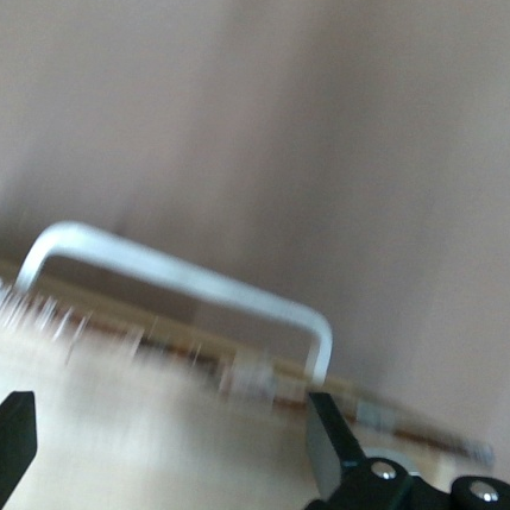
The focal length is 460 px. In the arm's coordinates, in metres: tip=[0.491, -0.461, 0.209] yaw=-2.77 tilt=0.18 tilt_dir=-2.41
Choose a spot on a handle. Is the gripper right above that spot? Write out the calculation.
Handle: pixel (186, 277)
Where the gripper would land: (155, 344)
Error right in the picture: about 0.036 m
Error up in the picture: about 0.017 m
Picture right, in the arm's axes = (cos(yaw), sin(yaw)) = (cos(-2.77), sin(-2.77)) = (-0.932, -0.363)
Picture up, in the arm's axes = (-sin(yaw), cos(yaw)) = (0.363, -0.932)
Move = error right * picture right + error up * picture up = 0.036 * (-0.932, -0.363) + 0.017 * (0.363, -0.932) = (-0.027, -0.029) m
Goal = tip + move = (0.491, -0.461) + (-0.027, -0.029) = (0.464, -0.490) m
Length of the move = sqrt((-0.027)^2 + (-0.029)^2) = 0.040 m
Lined up (within 0.02 m)? 0.040 >= 0.02, so no
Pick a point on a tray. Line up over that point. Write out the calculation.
Tray: pixel (54, 402)
Where the gripper would land: (155, 344)
Error right in the picture: about -0.055 m
Error up in the picture: about -0.033 m
Picture right, in the arm's axes = (cos(yaw), sin(yaw)) = (cos(-2.77), sin(-2.77)) = (-0.932, -0.363)
Picture up, in the arm's axes = (-sin(yaw), cos(yaw)) = (0.363, -0.932)
Move = error right * picture right + error up * picture up = -0.055 * (-0.932, -0.363) + (-0.033) * (0.363, -0.932) = (0.039, 0.051) m
Goal = tip + move = (0.491, -0.461) + (0.039, 0.051) = (0.530, -0.410) m
Length of the move = sqrt(0.039^2 + 0.051^2) = 0.064 m
Lined up already (within 0.02 m)? 0.064 >= 0.02, so no
